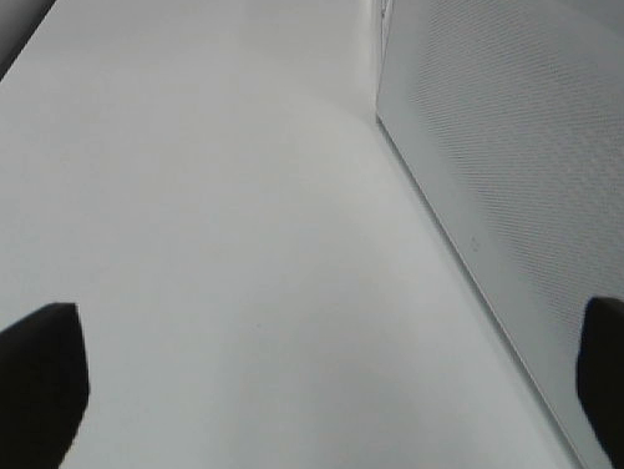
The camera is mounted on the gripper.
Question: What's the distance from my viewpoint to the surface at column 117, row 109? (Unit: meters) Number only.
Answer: 0.519

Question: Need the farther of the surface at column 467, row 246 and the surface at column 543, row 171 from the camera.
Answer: surface at column 467, row 246

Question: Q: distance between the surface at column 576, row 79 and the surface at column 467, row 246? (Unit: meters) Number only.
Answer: 0.166

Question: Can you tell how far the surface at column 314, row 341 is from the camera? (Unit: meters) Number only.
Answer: 0.389

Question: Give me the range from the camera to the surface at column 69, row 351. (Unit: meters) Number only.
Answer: 0.116

